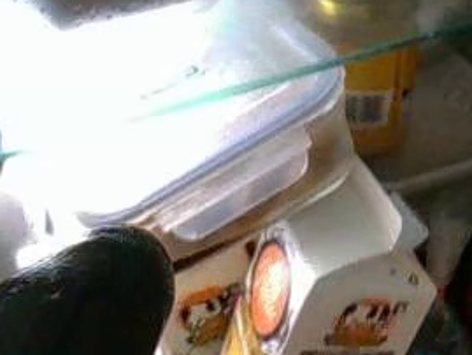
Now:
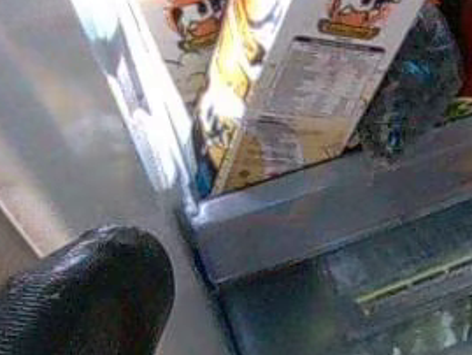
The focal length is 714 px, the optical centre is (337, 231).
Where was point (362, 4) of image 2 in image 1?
[368, 317]
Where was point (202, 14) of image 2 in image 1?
[211, 312]
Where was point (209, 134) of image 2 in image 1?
out of view
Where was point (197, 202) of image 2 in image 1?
out of view
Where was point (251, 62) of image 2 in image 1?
out of view
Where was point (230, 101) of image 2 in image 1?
out of view
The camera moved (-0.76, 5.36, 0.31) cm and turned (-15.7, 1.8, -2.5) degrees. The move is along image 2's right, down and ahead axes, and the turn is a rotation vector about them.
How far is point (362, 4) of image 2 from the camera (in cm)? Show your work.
Match in image 1: (368, 317)
Lens distortion: small
Corrected for the turn = (368, 317) rotated by (15.7, -1.8, 2.5) degrees = (346, 121)
Parallax in y = 121 - 4 = 117 px
Pixels from centre = 121 - 231 = -110 px
Depth = (focal length · move down - pixels from centre · move ahead) / parallax = (714 · 5.36 - (-110) · 0.31) / 117 = (3827.04 - (-34.1)) / 117 = 3861.14 / 117 = 33.0 cm
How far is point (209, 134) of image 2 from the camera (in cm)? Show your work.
Match in image 1: out of view, so can't triangulate
Depth ≈ 40.1 cm
